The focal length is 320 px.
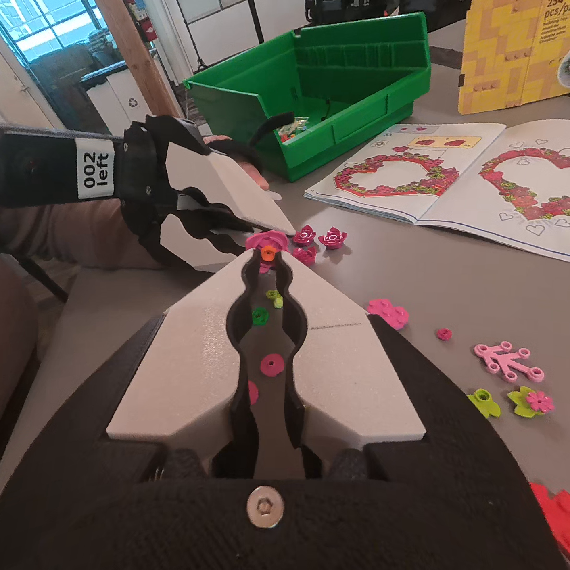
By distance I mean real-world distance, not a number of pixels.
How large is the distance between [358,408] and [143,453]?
0.144 feet

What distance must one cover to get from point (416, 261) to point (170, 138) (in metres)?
0.187

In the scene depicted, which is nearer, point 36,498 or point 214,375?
point 36,498

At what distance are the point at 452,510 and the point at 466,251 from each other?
0.220m

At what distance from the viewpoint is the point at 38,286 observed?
1861mm

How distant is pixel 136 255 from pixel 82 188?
0.129 m

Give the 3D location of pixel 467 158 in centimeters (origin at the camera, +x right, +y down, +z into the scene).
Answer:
(17.1, -12.0, 31.5)

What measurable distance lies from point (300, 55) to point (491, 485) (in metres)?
0.646

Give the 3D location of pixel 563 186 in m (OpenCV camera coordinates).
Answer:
(0.208, -0.075, 0.254)

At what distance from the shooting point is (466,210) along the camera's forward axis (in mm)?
264

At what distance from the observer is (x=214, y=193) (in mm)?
167

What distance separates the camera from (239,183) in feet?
0.533

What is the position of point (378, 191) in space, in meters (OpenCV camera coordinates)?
(0.089, -0.091, 0.316)

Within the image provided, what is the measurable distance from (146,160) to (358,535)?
0.221m

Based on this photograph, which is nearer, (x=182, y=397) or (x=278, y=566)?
(x=278, y=566)

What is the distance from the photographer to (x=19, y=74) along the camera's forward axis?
3.096 meters

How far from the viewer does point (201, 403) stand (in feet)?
0.229

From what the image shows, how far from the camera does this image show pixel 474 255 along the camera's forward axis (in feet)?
0.773

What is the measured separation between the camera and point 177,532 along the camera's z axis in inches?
1.85

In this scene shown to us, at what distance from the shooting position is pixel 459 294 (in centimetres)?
21.6
